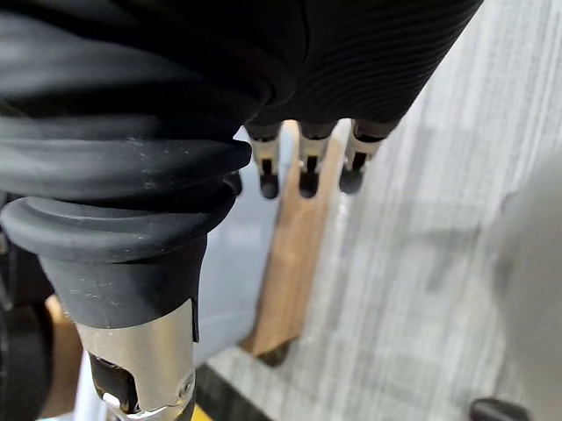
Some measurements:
Calculate the distance from point 307,184 to point 379,191. In cm, please. A rough figure will do.
~47cm
Calculate the distance from point 256,231 to point 370,182. In cm, please. A rough figure will do.
~30cm
Calculate the distance from point 377,239 to point 207,188. In cm, please. A rough figure will do.
~59cm
So is point 207,188 further from the camera than 2cm, would you say?
Yes.
Range to point 54,159, in cm? A rough figure will do.
4cm, roughly.
